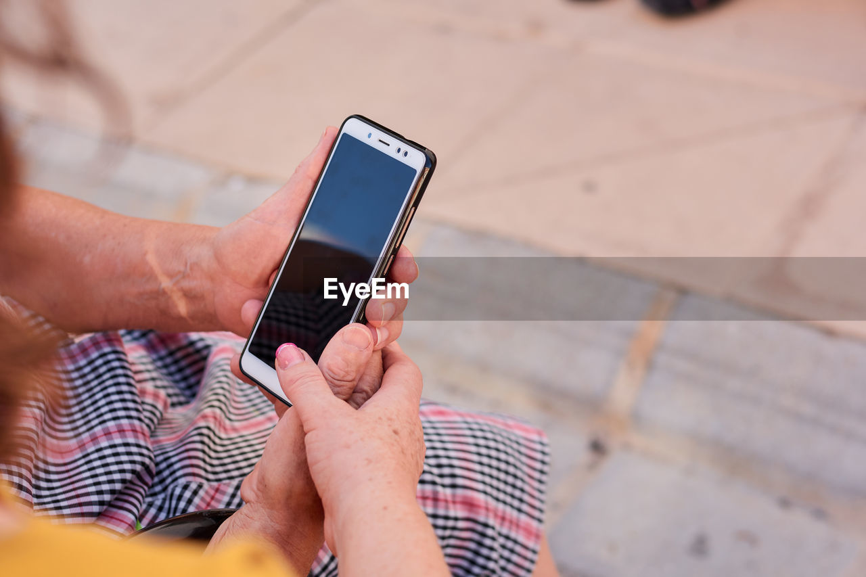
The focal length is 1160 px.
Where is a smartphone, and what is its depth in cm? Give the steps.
Pixel: (339, 243)
Edge pixels: (260, 385), (401, 136)
Apparent span = √((401 − 260)² + (385 − 136)²) = 286 px
Actual span ≈ 14.2 cm
Depth = focal length × actual span ÷ apparent span = 1160 × 14.2 ÷ 286 = 57.6 cm
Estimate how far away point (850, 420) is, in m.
0.743
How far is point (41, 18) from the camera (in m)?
0.409
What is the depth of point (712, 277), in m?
0.841
